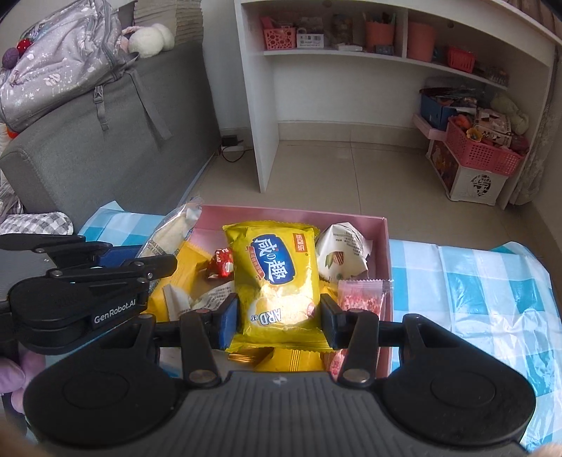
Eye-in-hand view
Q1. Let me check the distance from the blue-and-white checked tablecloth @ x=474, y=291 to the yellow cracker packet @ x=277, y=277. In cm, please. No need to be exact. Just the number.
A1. 27

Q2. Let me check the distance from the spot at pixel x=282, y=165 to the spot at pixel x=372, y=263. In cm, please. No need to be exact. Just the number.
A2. 81

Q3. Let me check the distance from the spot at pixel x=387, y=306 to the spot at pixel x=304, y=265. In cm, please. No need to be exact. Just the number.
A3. 11

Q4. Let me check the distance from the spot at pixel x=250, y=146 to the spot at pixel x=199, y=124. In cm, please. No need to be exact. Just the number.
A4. 29

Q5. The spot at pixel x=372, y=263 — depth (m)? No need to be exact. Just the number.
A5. 0.28

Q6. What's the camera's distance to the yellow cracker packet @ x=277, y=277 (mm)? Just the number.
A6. 135

